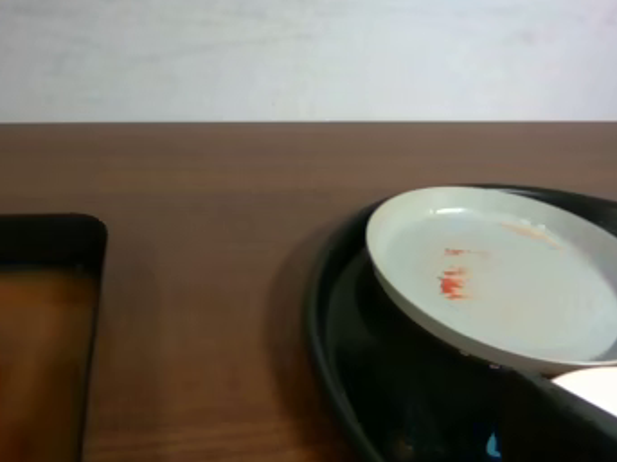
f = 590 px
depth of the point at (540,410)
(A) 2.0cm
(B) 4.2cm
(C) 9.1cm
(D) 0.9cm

(C)

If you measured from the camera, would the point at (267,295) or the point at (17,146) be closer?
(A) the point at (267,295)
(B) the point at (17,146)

(A)

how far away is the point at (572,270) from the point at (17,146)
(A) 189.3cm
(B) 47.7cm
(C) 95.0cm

(B)

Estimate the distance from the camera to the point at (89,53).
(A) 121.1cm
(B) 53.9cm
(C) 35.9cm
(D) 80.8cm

(B)

